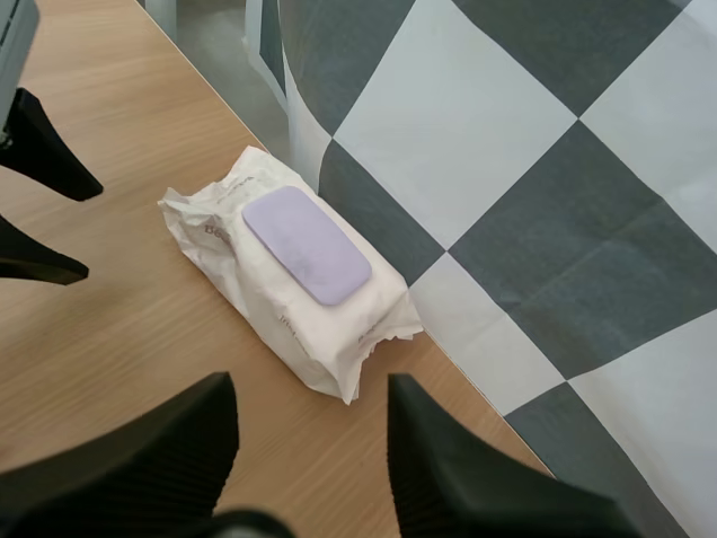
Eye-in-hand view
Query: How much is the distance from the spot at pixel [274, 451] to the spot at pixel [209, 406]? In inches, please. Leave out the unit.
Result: 10.4
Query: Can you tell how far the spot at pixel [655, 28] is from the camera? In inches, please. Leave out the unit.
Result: 9.8
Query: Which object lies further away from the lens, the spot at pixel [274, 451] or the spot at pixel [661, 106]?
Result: spot at pixel [274, 451]
